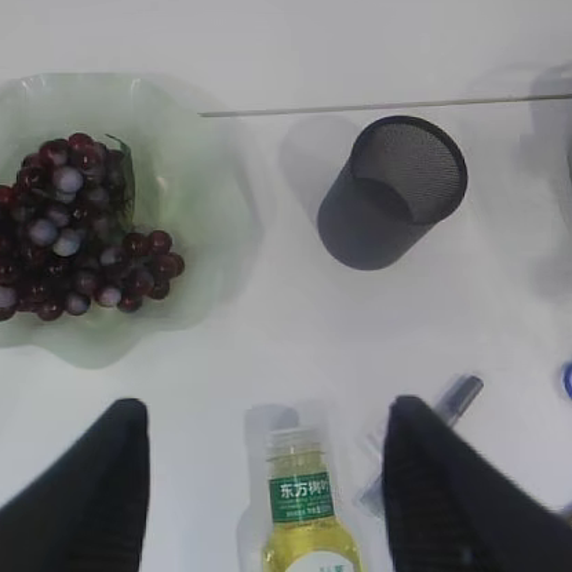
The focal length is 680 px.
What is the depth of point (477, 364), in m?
0.536
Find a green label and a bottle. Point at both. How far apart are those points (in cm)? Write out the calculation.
Green label: pixel (299, 498), depth ≈ 43.5 cm
Bottle: pixel (312, 556), depth ≈ 41.6 cm
Offset in the image plane ≈ 2.9 cm
Depth offset = 43.5 − 41.6 = 1.9 cm
Straight-line distance = √(offset in the image plane² + depth offset²) = √(2.9² + 1.9²) = 3.5 cm
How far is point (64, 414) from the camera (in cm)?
47.7
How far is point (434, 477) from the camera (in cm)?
9.1
